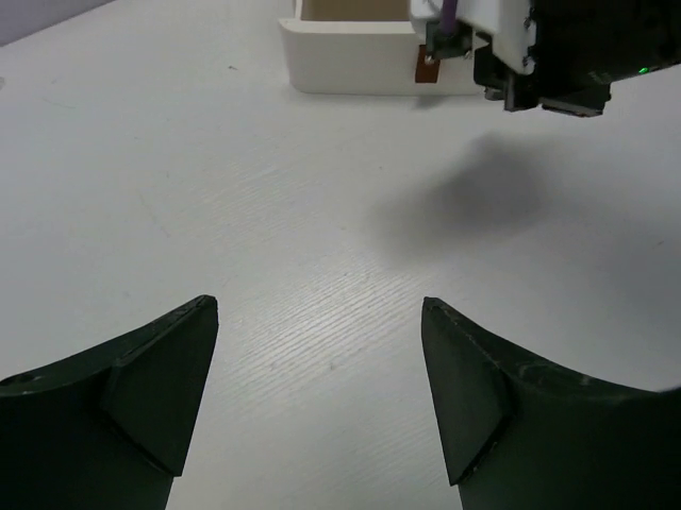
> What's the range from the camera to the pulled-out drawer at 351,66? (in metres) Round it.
Roughly 0.39 m
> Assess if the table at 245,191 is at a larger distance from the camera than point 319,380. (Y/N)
Y
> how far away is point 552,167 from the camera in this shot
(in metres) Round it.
Roughly 0.39 m
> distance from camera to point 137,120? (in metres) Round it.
Roughly 0.43 m
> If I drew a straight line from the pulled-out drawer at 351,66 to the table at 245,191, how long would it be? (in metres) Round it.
Roughly 0.15 m
